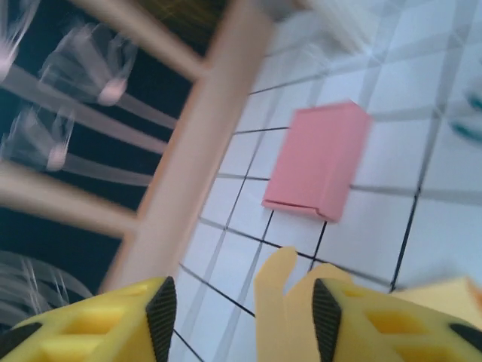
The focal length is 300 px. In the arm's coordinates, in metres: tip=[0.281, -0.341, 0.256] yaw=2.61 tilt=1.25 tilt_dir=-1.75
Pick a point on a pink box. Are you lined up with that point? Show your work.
Pink box: at (318, 158)
Spot straight below the gripper: (473, 357)
Offset right in the picture ≈ -0.072 m
Offset up in the picture ≈ 0.223 m
Picture right, in the arm's axes = (cos(yaw), sin(yaw)) = (cos(2.61), sin(2.61)) = (-0.862, 0.507)
Picture up, in the arm's axes = (-sin(yaw), cos(yaw)) = (-0.507, -0.862)
Move = offset right · picture right + offset up · picture up = -0.072 · (-0.862, 0.507) + 0.223 · (-0.507, -0.862) = (-0.051, -0.229) m
Goal = tip + move = (0.281, -0.341) + (-0.051, -0.229) = (0.230, -0.570) m
Distance to move = √((-0.051)² + (-0.229)²) = 0.235 m
Lined up (within 0.02 m)? 0.235 ≥ 0.02, so no
